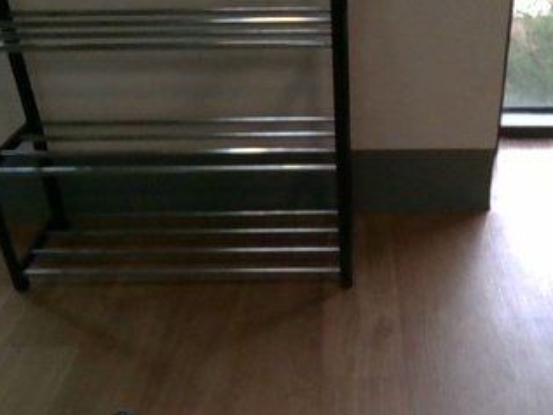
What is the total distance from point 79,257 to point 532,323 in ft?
2.29

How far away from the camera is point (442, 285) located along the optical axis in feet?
3.24

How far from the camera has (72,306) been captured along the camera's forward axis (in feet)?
3.32

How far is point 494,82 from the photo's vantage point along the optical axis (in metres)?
1.11

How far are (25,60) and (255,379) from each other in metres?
0.67

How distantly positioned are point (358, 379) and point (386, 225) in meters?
0.39

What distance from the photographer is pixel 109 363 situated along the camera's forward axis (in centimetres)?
89.0

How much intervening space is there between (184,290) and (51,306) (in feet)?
0.60

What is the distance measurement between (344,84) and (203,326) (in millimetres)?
372

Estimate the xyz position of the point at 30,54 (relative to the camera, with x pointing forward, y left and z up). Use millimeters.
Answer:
(1201, 387, 240)

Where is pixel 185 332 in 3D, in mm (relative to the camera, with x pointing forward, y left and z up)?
(937, 119, -167)

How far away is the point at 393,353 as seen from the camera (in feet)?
2.82

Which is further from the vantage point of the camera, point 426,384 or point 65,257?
point 65,257

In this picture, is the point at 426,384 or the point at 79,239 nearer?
the point at 426,384

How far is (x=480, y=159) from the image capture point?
3.834 ft

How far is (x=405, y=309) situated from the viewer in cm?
94.1

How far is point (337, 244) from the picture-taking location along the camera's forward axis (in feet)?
3.67

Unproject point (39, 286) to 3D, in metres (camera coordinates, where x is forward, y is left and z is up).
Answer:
(1.058, 0.342, -0.118)

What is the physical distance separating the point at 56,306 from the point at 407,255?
516 millimetres

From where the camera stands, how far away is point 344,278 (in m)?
1.02
